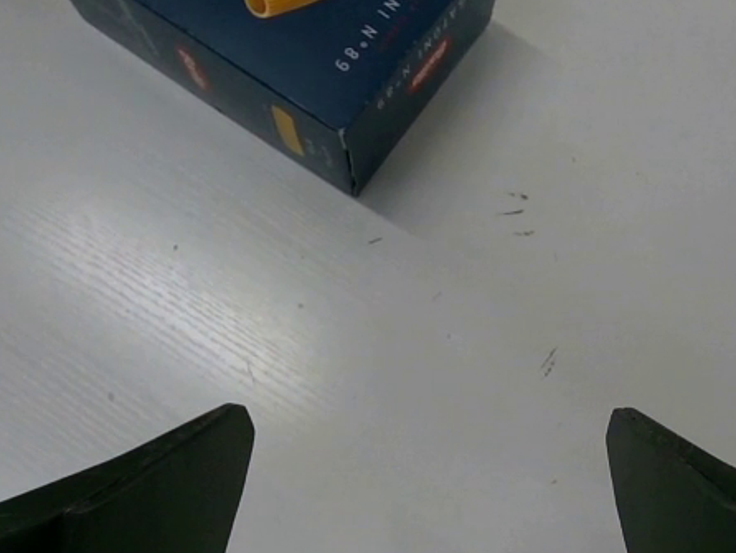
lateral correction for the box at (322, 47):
left: 56mm
